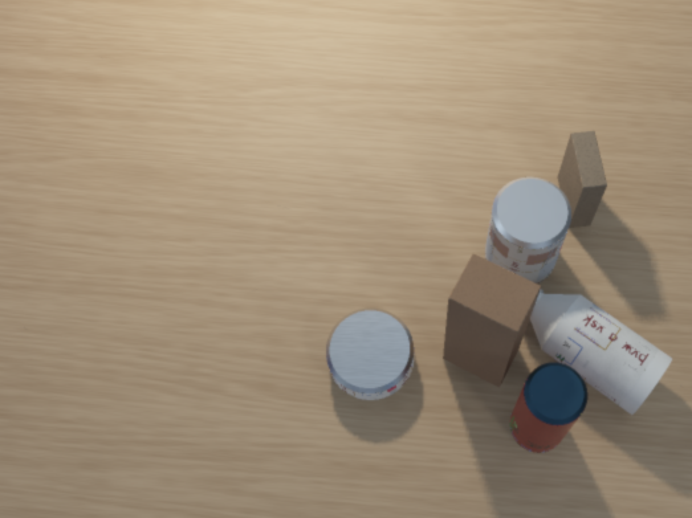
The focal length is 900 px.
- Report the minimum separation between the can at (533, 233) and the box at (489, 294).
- about 2 inches
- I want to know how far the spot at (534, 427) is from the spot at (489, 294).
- about 5 inches
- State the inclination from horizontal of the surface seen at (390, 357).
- about 0°
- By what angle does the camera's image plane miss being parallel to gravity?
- about 68°
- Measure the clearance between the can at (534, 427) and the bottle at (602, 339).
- about 1 inch
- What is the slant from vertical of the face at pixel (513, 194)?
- about 89°
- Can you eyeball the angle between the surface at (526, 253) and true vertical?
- about 1°
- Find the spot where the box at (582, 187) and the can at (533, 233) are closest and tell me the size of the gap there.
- about 1 inch
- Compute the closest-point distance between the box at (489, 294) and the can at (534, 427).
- about 1 inch
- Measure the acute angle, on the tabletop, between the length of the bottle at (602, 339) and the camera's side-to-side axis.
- about 40°
